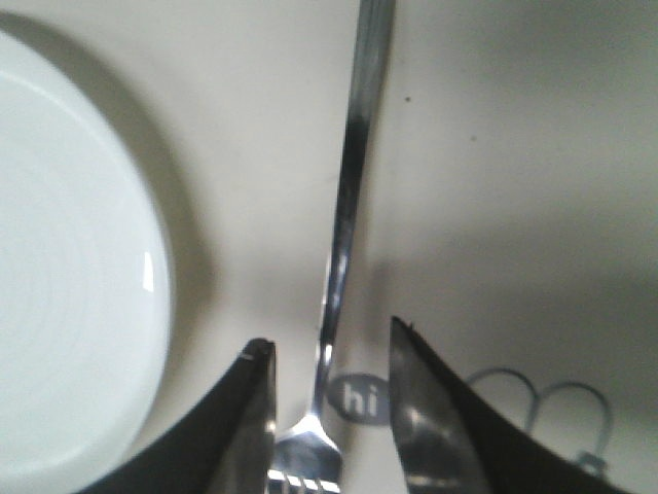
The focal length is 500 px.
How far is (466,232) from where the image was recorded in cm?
15.8

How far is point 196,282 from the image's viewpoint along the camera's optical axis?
0.570ft

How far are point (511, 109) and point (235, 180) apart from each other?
89mm

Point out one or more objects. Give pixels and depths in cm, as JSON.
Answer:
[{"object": "fork", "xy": [344, 248], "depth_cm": 16.4}]

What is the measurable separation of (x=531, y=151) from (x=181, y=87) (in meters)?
0.112

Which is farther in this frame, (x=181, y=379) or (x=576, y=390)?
(x=181, y=379)

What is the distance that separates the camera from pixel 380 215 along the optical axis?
6.37 inches

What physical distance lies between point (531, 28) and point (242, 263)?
11.4 centimetres

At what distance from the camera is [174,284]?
165 mm

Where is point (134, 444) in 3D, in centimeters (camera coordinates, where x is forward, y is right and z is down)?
(18.3, -6.9, 7.5)

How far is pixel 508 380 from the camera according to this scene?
16.1cm

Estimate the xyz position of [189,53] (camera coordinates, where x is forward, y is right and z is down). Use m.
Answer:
(0.165, -0.044, -0.059)

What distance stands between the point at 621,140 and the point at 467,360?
8.0cm

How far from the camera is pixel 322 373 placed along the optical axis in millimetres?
169

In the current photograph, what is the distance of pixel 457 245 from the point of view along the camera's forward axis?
15.9cm

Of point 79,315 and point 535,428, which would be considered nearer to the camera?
point 535,428

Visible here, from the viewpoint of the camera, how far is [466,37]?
0.151 metres

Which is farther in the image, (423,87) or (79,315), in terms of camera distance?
(79,315)
